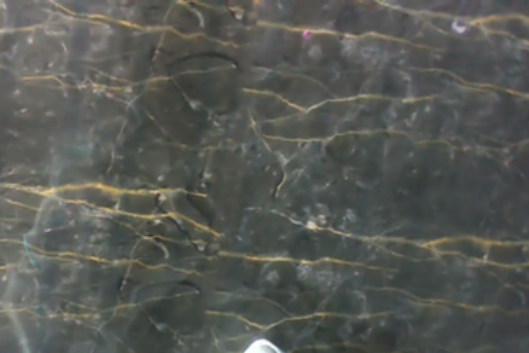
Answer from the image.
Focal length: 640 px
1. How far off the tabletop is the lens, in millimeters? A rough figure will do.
398
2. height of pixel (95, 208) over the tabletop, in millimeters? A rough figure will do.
0
